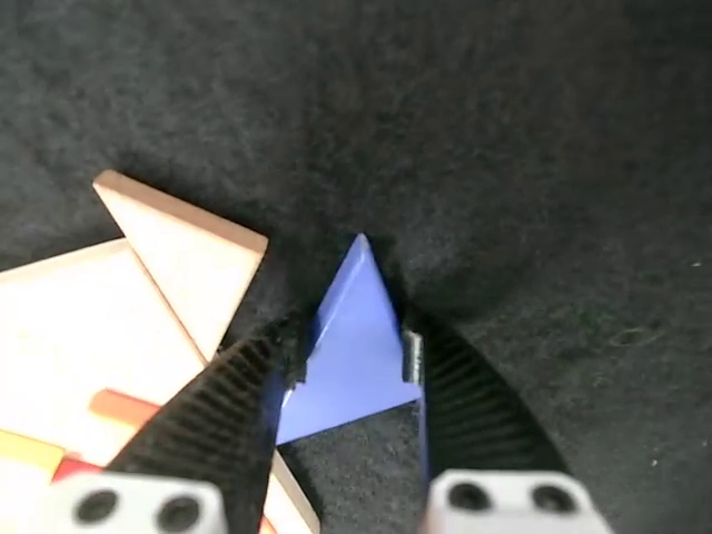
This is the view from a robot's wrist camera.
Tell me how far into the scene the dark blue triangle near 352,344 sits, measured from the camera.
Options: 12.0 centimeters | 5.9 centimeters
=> 12.0 centimeters
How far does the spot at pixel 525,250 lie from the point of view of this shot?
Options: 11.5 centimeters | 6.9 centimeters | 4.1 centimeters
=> 11.5 centimeters
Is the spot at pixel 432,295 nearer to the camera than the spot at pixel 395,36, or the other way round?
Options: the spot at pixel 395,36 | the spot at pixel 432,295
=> the spot at pixel 395,36
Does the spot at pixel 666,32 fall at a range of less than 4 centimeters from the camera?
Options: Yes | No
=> No
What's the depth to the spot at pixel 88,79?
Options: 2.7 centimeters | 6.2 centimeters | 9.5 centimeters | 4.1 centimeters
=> 9.5 centimeters
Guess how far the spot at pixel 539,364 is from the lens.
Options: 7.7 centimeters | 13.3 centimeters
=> 13.3 centimeters
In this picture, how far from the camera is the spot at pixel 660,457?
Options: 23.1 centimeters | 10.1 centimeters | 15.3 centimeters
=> 15.3 centimeters
